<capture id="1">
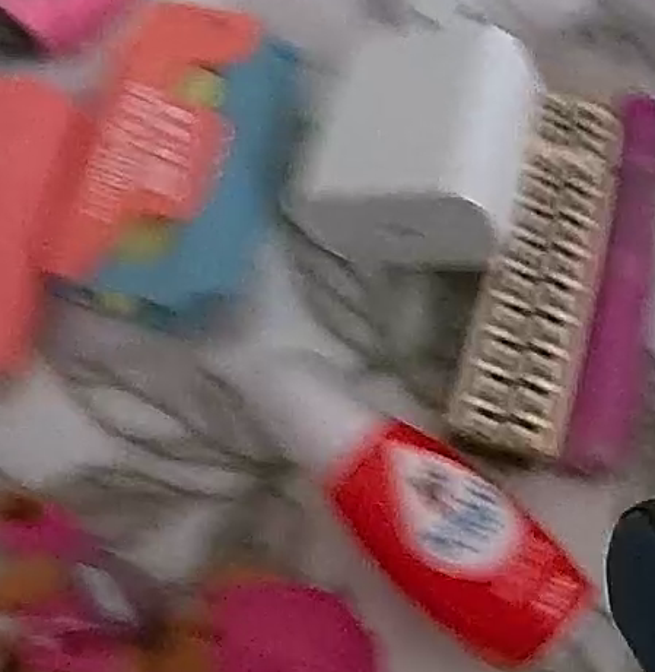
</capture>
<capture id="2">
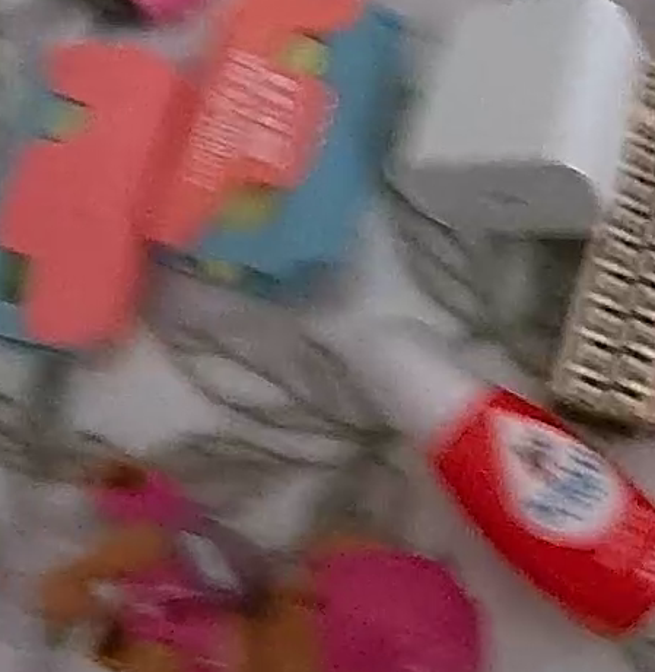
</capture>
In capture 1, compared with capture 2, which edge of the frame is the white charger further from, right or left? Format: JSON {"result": "right"}
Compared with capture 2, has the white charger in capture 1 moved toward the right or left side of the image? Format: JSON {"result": "left"}
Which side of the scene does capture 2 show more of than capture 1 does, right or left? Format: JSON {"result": "left"}
